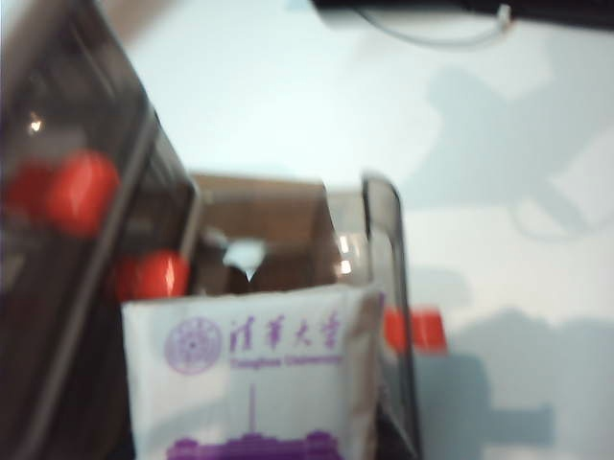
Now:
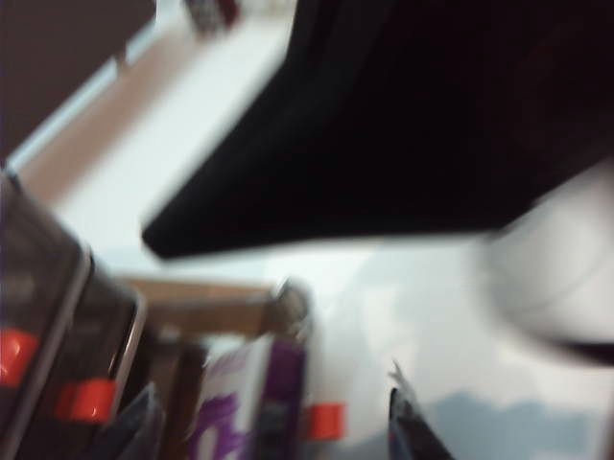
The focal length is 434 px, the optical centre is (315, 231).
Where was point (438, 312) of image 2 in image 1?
[471, 245]
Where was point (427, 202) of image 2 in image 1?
moved
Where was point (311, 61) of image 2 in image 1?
moved
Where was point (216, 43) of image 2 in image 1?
out of view
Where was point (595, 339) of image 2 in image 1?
out of view
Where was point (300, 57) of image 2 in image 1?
moved
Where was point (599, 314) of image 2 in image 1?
out of view
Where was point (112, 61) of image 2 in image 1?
out of view
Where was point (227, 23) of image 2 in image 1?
out of view
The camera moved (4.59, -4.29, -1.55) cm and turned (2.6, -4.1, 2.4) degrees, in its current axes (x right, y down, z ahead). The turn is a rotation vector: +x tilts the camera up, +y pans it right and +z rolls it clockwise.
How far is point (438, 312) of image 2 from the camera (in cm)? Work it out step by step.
Same point in image 1: (471, 245)
Lens distortion: small
Without the rotation = (471, 245) rotated by (-2.6, 4.1, -2.4) degrees = (508, 258)
Disparity in x = 508 - 438 = 70 px
Pixels from centre = 508 - 315 = 193 px
Depth = (focal length * move right - pixels from centre * move ahead) / disparity = (434 * 4.59 - 193 * (-1.55)) / 70 = (1992.06 - (-299.15)) / 70 = 2291.21 / 70 = 32.7 cm
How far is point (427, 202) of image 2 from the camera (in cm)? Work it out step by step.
Same point in image 1: it moved, so can't triangulate
Estimated depth ≈ 9.3 cm
